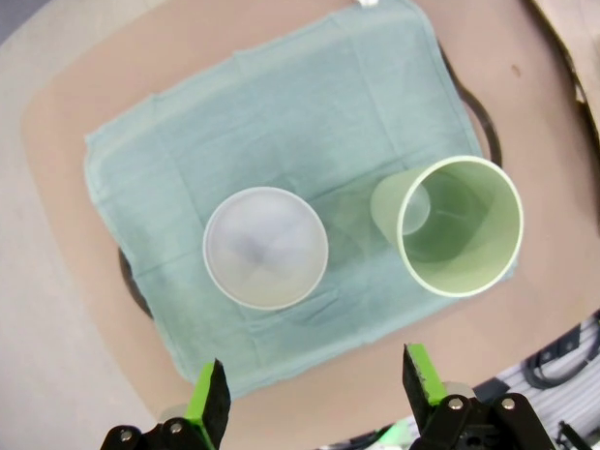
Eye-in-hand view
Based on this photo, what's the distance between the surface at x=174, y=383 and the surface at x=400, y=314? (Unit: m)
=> 0.286 meters
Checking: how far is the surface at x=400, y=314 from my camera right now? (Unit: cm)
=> 38.3 centimeters
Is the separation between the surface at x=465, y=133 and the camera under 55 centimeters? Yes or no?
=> yes
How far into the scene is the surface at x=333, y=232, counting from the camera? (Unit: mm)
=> 359 millimeters
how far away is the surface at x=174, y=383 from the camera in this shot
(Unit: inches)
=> 15.1 inches
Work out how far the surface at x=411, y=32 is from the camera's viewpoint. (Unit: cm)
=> 32.2 centimeters
